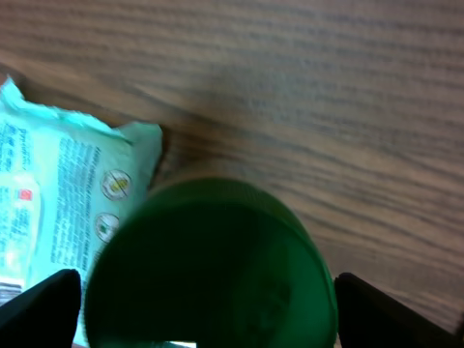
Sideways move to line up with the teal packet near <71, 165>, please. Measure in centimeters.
left by 6.0
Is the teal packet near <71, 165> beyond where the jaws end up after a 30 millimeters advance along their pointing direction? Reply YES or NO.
YES
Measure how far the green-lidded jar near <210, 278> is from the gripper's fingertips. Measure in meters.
0.019
